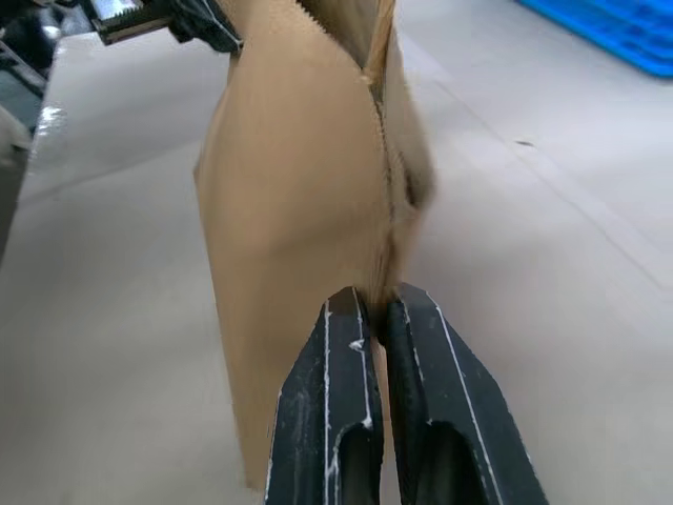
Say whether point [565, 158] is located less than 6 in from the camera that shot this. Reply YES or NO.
NO
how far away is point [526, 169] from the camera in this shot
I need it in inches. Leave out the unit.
11.0
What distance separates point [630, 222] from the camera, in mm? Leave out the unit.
245
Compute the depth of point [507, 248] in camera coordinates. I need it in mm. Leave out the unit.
239
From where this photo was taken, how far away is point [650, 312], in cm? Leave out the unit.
20.6
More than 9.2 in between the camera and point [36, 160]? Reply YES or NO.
YES
